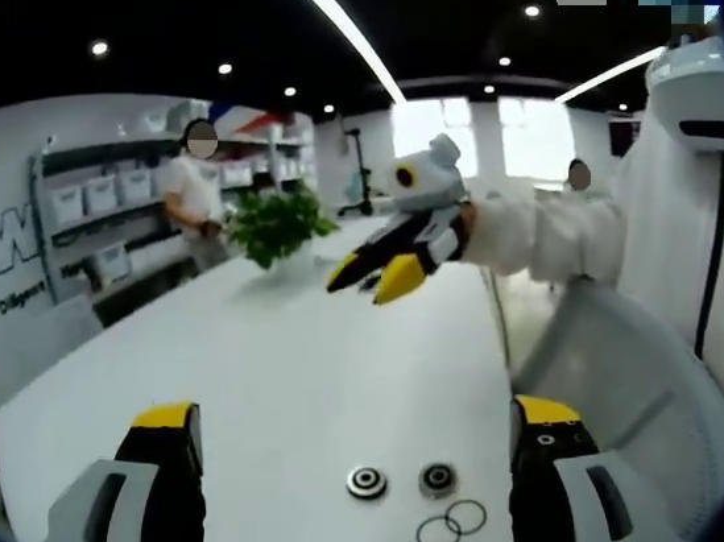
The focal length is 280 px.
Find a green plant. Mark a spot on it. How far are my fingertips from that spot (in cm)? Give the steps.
Where the fingertips would meet: pixel (358, 406), depth ≈ 11.6 cm
Green plant: pixel (269, 227), depth ≈ 83.0 cm
Forward = object depth − fingertip depth = 83.0 − 11.6 = 71.4 cm
Right of the fingertips ≈ -25.2 cm
Down from the fingertips ≈ -20.5 cm
Straight-line distance = √(forward² + right² + down²) = √(71.4² + (-25.2)² + (-20.5)²) = 78.4 cm
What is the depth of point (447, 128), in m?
4.499
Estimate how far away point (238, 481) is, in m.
0.256
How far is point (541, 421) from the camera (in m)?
0.074
